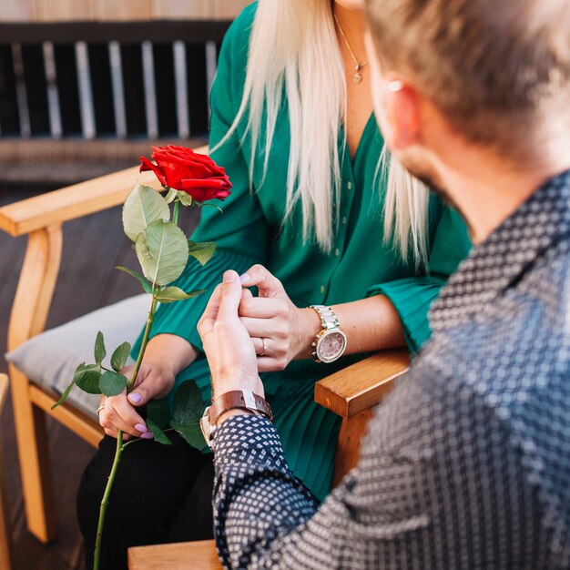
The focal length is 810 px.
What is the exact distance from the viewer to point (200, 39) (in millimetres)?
3283

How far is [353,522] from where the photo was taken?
717 mm

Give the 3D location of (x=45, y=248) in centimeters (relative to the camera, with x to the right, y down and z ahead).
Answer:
(-49, -8, 166)

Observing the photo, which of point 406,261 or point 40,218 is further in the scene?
point 40,218

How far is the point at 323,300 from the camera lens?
1421 millimetres

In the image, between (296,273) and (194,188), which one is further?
(296,273)

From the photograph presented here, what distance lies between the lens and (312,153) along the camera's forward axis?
1.36 metres

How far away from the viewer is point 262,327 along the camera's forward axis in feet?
3.81

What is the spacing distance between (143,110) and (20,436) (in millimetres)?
2197

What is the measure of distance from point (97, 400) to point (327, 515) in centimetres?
79

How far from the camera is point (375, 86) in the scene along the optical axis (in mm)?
748

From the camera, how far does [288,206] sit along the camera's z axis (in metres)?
1.41

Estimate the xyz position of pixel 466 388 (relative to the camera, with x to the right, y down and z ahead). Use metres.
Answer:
(0.14, 0.08, 0.63)

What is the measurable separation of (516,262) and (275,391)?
29.3 inches

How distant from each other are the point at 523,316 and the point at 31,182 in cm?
328

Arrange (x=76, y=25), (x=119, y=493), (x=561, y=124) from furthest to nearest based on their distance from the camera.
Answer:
(x=76, y=25)
(x=119, y=493)
(x=561, y=124)

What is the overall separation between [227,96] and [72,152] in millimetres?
2326

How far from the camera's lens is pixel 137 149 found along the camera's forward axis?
360 cm

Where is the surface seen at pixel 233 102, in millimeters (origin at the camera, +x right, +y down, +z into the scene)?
(-94, -332, 1470)

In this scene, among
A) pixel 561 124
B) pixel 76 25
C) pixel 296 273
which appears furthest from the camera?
pixel 76 25

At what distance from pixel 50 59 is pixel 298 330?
164 inches

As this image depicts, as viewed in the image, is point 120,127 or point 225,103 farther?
point 120,127

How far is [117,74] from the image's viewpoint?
183 inches
